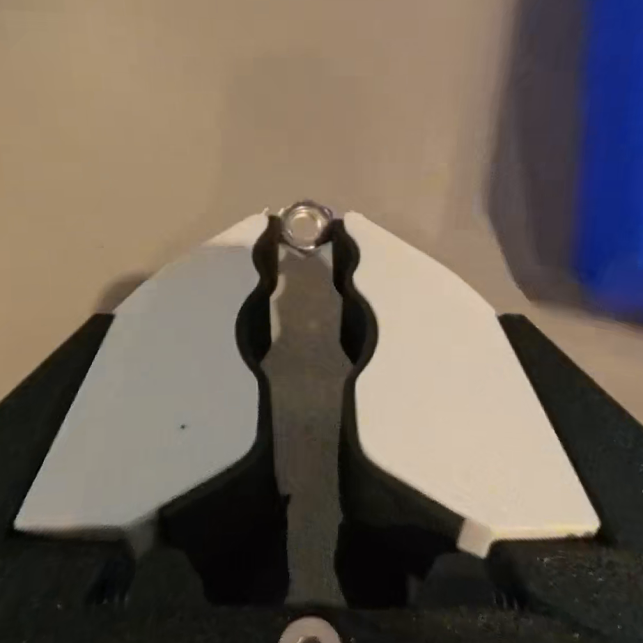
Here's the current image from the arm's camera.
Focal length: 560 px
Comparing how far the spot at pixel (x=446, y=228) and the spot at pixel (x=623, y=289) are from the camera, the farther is the spot at pixel (x=446, y=228).
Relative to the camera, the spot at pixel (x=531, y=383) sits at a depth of 3 inches.
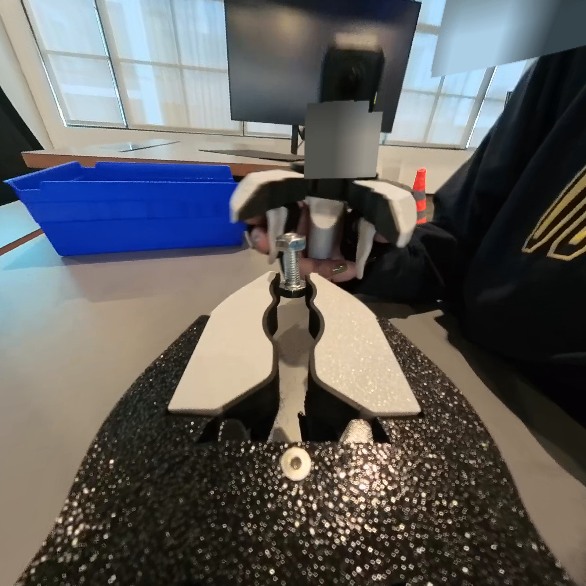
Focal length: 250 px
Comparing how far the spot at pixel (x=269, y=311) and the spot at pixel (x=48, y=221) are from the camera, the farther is the spot at pixel (x=48, y=221).
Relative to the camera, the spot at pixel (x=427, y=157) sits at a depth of 159 inches.
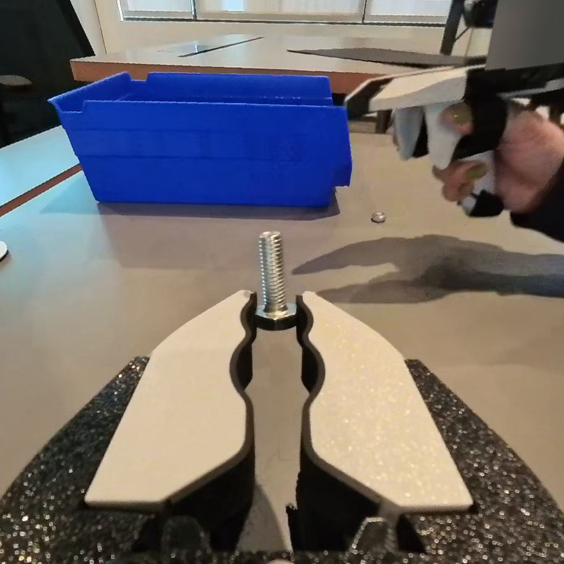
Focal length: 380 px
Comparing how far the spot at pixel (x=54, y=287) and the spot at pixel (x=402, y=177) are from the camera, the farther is the spot at pixel (x=402, y=177).
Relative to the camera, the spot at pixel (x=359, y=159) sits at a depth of 23 inches.
